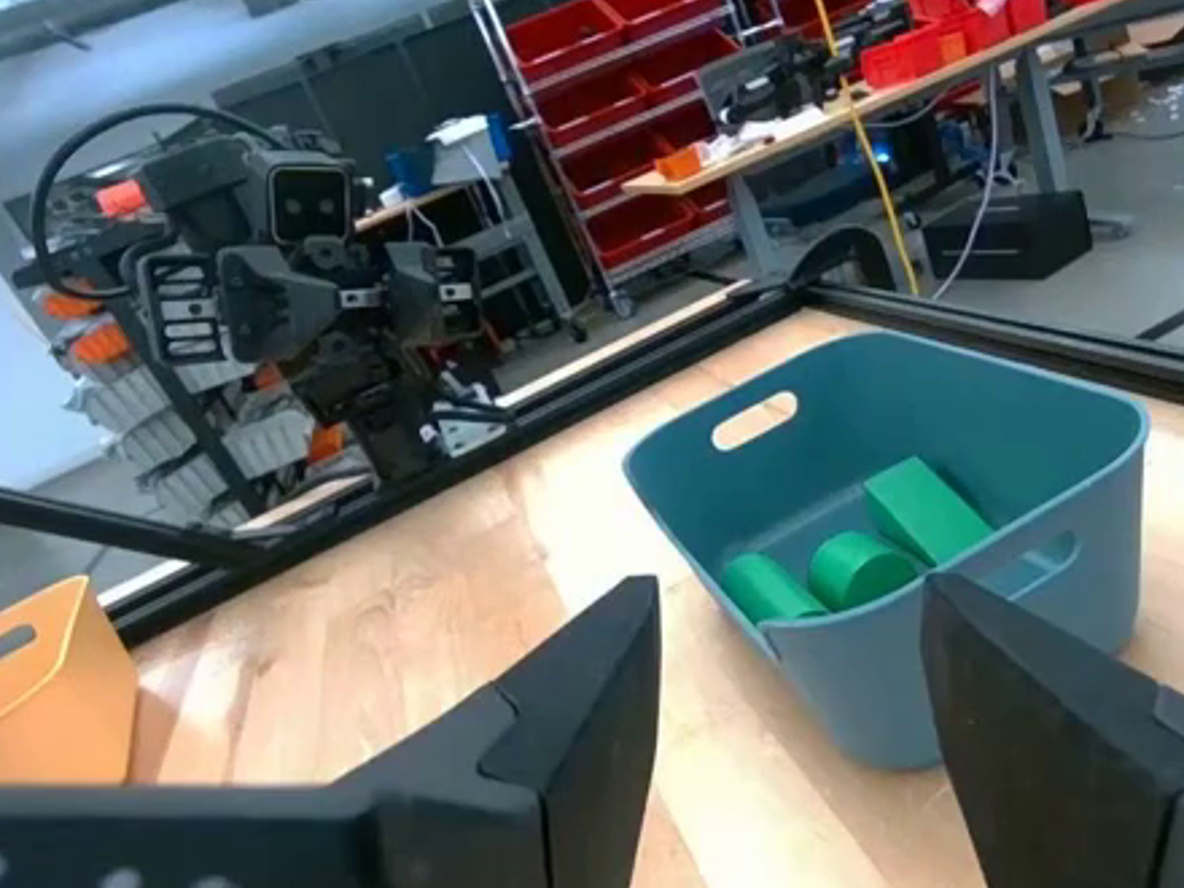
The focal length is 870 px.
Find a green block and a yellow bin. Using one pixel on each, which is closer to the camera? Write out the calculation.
Green block: pixel (924, 518), depth ≈ 37.3 cm
Yellow bin: pixel (20, 722), depth ≈ 41.1 cm
Comparison: 37.3 < 41.1
Closer to the camera: green block
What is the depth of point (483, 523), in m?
0.601
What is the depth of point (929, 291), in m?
3.087
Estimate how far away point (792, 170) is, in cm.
319.1
